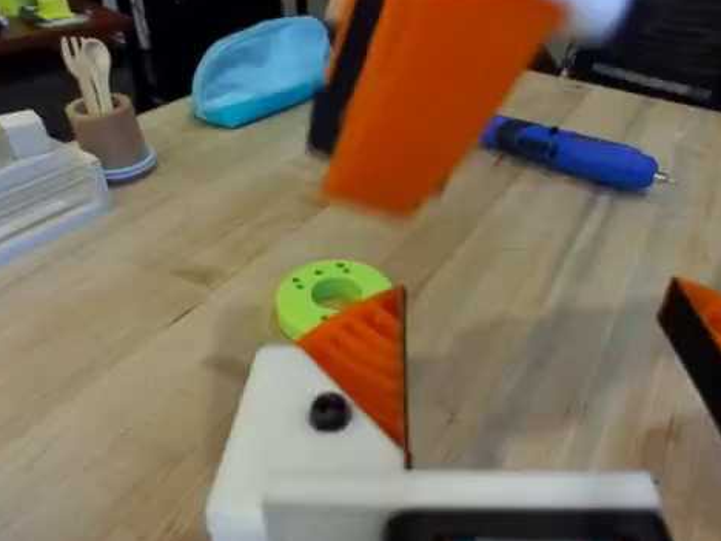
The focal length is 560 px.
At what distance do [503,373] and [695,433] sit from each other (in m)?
0.125

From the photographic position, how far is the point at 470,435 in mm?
341

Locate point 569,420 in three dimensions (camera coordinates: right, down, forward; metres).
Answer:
(0.134, 0.096, 0.350)

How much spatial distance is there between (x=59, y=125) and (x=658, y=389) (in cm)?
276.4

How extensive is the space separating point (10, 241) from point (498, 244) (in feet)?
1.354

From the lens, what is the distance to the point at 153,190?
1.868 ft

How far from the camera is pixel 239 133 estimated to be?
0.680m

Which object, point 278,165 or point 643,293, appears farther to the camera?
point 278,165

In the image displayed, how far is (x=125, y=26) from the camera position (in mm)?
1447

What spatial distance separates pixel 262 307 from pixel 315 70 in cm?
43.6

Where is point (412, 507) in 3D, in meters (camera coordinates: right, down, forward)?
(0.011, 0.050, 0.117)

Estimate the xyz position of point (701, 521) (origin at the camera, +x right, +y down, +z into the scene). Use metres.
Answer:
(0.188, 0.139, 0.296)

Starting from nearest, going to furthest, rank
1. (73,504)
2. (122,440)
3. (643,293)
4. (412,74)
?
(412,74) < (73,504) < (122,440) < (643,293)

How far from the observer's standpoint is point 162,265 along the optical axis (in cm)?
47.3

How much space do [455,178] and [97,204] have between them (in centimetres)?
35.2

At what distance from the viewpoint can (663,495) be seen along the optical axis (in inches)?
12.10

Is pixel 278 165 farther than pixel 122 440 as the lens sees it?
Yes

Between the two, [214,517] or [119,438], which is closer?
[214,517]

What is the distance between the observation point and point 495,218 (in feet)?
1.786

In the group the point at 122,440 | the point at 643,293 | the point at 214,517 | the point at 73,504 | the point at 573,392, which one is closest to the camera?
the point at 214,517

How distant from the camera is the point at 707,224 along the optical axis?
1.779 ft

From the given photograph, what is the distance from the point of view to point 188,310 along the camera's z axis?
430mm

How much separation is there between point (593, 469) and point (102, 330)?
0.341m
